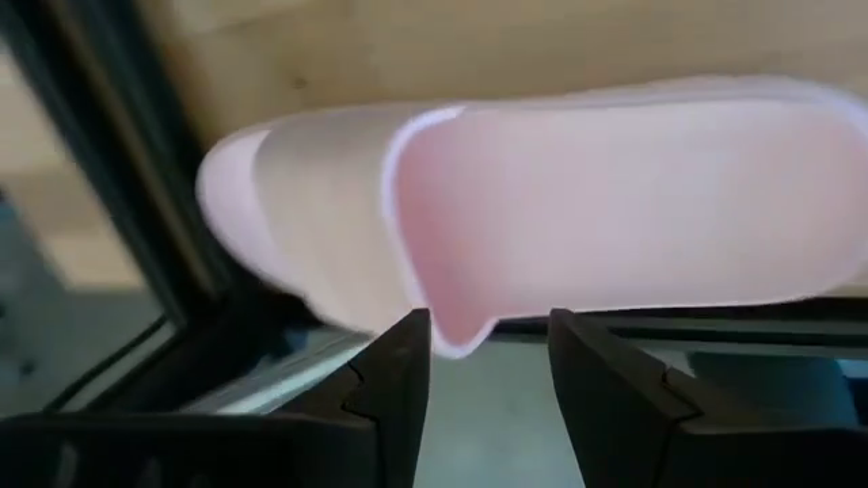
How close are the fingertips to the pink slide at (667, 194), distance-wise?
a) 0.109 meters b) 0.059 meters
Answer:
a
